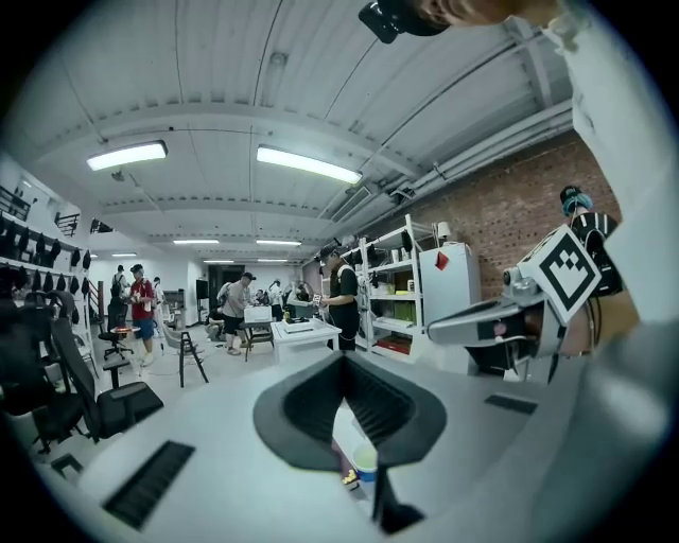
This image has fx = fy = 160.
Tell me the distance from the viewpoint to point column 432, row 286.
1.57 m.

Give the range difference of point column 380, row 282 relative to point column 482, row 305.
2.22 m.

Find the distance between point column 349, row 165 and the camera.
2.03 m.

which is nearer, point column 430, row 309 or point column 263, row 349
Point column 430, row 309.

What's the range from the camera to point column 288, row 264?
5.45 m.

